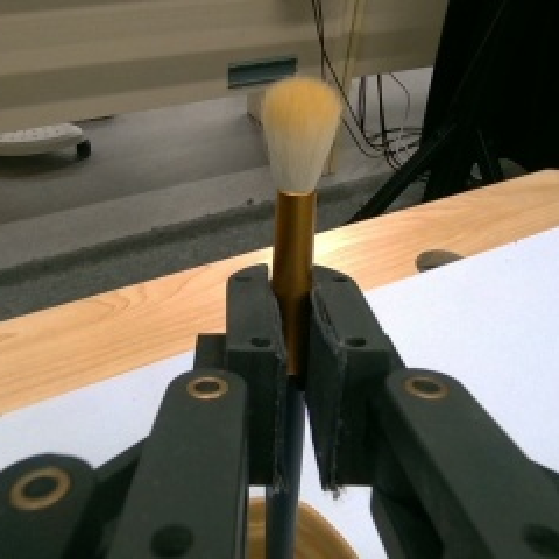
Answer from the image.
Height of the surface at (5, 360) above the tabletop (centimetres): 0.0
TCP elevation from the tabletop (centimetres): 16.4
